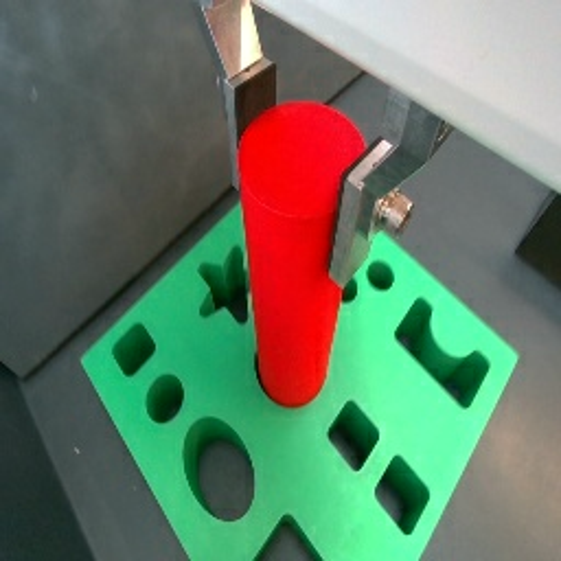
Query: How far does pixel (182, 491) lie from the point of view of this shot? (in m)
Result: 0.21 metres
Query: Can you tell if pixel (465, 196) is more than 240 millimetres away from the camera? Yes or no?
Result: Yes
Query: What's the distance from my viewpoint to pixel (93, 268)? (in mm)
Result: 307 millimetres
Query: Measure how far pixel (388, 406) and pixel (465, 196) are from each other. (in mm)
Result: 236 millimetres
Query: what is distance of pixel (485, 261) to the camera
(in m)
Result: 0.34 metres
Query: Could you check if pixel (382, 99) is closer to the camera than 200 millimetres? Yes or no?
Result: No
